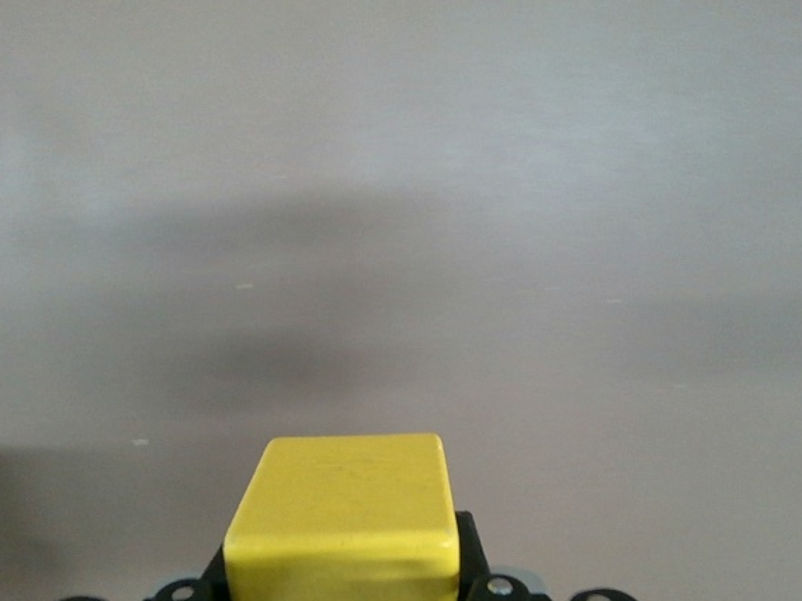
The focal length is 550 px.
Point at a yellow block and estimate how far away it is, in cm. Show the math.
Position in the image: (342, 544)
Edge pixels: (225, 554), (458, 554)
Apparent size = 458 − 225 = 233 px
Real size ≈ 5.0 cm
Depth = focal length × real size ÷ apparent size = 550 × 5.0 ÷ 233 = 11.8 cm
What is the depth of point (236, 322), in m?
0.39
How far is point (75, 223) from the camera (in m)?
0.38
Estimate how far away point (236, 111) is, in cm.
35.0
